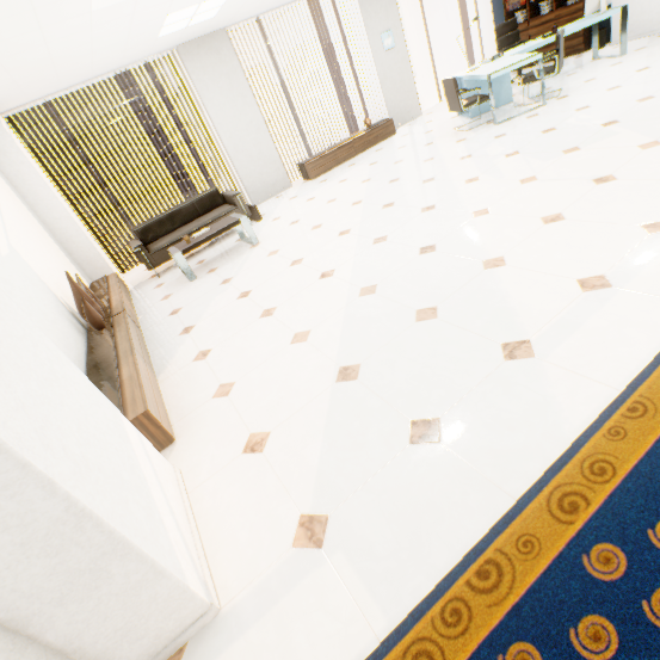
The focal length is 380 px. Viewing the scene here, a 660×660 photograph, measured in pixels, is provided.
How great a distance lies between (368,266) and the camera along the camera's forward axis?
3.82m

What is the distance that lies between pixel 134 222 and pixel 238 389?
2468 inches

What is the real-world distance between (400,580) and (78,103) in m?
65.3

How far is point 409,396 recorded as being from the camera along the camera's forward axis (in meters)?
2.25

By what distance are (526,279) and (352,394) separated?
1497 mm

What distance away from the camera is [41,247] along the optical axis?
4840 mm

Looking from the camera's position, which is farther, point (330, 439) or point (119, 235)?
point (119, 235)

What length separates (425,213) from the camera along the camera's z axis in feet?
14.4

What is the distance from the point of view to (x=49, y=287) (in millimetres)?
4076

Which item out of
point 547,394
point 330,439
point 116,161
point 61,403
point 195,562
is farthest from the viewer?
point 116,161

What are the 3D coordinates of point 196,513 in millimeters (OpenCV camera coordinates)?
(-749, 1028, 2159)

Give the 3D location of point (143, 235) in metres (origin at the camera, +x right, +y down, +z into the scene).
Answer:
(-3.25, -1.65, 6.63)

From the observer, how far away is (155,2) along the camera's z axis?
427cm

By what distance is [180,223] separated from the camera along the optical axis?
22.5 feet

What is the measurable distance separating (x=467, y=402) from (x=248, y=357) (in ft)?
6.21

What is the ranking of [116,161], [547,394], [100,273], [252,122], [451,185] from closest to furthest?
[547,394]
[451,185]
[100,273]
[252,122]
[116,161]

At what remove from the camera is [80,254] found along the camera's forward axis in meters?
6.45

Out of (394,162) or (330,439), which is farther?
(394,162)

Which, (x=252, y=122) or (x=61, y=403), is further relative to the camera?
(x=252, y=122)

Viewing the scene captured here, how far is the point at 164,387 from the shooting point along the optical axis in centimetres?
342

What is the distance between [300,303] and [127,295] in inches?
132

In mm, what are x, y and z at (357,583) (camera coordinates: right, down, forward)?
(111, 1025, 1571)

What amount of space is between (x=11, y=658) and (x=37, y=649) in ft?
0.37
